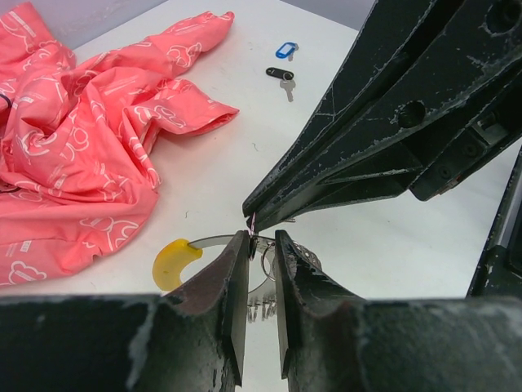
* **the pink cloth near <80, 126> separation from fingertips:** 32.4 centimetres
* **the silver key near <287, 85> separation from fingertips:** 42.0 centimetres
